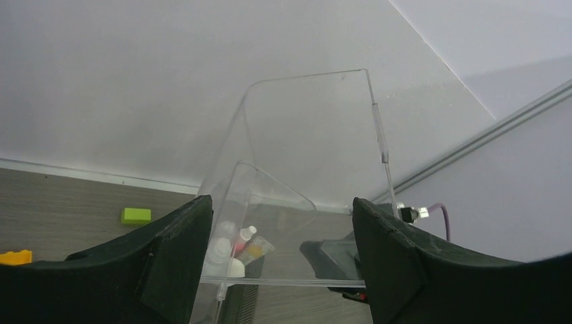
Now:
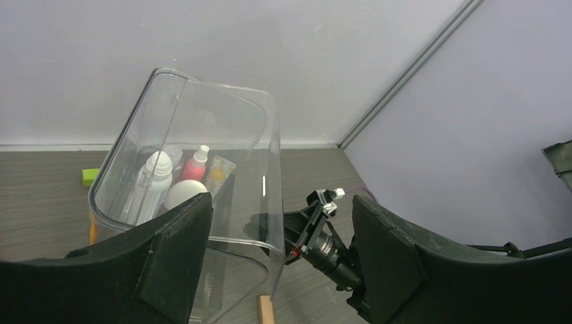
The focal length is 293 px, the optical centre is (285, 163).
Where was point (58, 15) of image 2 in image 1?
[152, 80]
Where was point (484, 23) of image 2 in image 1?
[516, 142]
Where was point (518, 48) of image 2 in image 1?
[544, 175]
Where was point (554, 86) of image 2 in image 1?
out of view
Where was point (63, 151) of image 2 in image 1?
[108, 182]
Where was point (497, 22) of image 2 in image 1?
[529, 145]
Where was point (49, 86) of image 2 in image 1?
[119, 129]
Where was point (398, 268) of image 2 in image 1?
on the gripper
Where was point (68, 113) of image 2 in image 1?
[125, 151]
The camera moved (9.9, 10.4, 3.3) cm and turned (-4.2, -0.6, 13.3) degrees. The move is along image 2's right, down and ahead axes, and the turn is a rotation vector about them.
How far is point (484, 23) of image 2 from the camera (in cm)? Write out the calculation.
Same point in image 1: (516, 142)
Lens distortion: small
Without the rotation = (516, 142) rotated by (4.2, 0.6, -13.3) degrees = (511, 66)
Parallax in y = 66 - 23 = 43 px
Pixels from centre = 66 - 163 = -97 px
Depth = (focal length · move down - pixels from centre · move ahead) / parallax = (293 · 10.4 - (-97) · 3.3) / 43 = (3047.2 - (-320.1)) / 43 = 3367.3 / 43 = 78.3 cm
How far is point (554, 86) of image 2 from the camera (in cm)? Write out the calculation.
Same point in image 1: out of view, so can't triangulate
Depth by eye ≈ 67.3 cm
